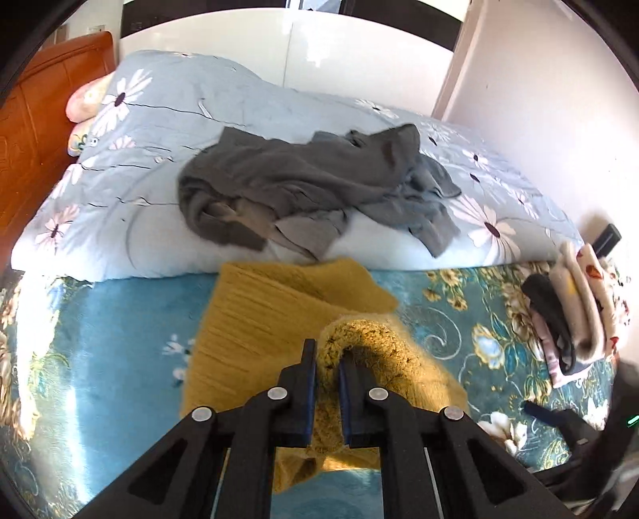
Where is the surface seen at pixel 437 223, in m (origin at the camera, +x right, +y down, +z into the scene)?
(0.202, -0.102, 0.398)

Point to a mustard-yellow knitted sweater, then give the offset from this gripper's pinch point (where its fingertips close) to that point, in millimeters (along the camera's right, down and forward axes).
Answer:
(260, 315), offset (-72, 5, 141)

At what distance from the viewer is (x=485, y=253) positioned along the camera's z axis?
1.387ft

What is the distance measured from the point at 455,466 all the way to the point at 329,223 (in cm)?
33.9

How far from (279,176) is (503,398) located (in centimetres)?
51.9

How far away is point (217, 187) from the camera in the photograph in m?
0.346

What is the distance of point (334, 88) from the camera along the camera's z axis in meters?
1.136

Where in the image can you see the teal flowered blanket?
(100, 339)

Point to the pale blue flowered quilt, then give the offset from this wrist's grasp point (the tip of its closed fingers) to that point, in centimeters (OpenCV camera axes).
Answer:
[160,132], offset (-43.9, -43.3, 33.0)

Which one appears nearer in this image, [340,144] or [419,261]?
[419,261]

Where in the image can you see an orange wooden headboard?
[36, 120]

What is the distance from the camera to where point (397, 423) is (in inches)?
2.41

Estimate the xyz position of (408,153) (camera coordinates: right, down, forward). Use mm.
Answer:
(170, -257, 428)

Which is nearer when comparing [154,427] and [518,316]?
[154,427]

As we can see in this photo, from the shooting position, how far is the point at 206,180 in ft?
1.113

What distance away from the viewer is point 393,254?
382mm

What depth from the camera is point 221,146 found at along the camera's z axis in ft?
1.419

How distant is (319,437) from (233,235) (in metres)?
0.284

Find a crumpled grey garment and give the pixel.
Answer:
[304, 184]

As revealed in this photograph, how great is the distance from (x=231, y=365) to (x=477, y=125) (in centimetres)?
305.3

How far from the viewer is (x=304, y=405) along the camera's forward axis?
0.073 meters

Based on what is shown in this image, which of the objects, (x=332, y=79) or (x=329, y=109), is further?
(x=332, y=79)
